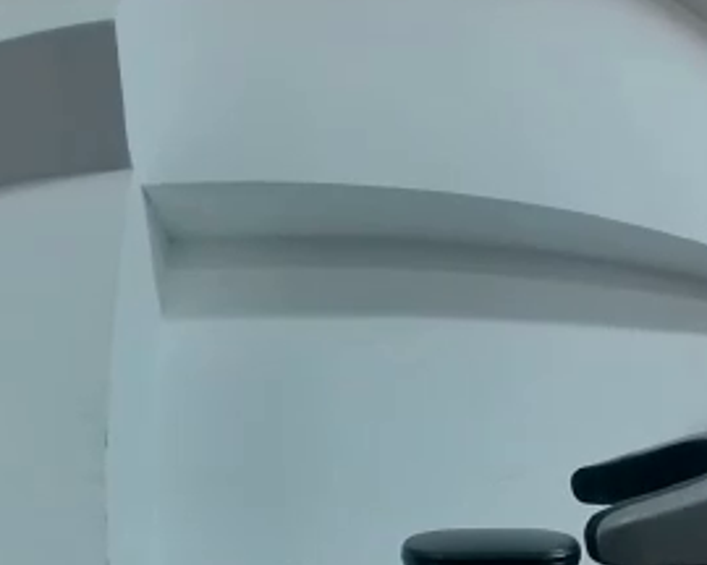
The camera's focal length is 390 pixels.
From where the picture was taken, point (462,325) is about 723 millimeters away.
From where the picture was taken, point (98,226) is about 453 millimeters away.
From where the picture was taken, point (116,561) is about 303 millimeters away.
From where the picture was taken, point (223,221) is about 634 millimeters away.
From where the picture was taken, point (320,45) is about 703 millimeters away.
From where the picture was taken, point (231,77) is about 628 millimeters away.
